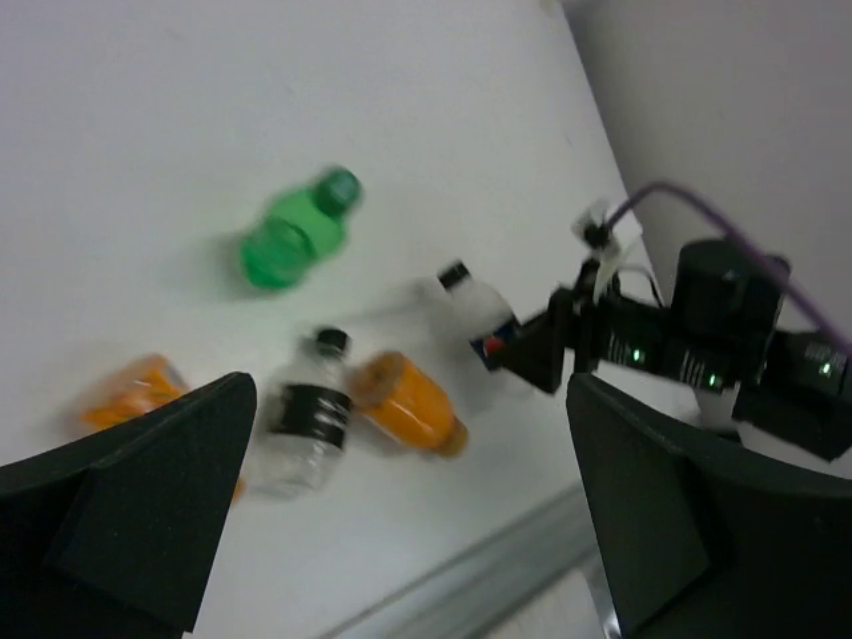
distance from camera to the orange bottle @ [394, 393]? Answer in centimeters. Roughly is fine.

Approximately 43 cm.

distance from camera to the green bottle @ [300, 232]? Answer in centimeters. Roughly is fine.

Approximately 37 cm.

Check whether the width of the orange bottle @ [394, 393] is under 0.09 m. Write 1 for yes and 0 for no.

1

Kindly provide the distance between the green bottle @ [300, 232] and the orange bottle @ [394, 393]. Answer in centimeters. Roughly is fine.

That's roughly 15 cm.

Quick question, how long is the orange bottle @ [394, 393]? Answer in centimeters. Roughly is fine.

About 12 cm, I think.

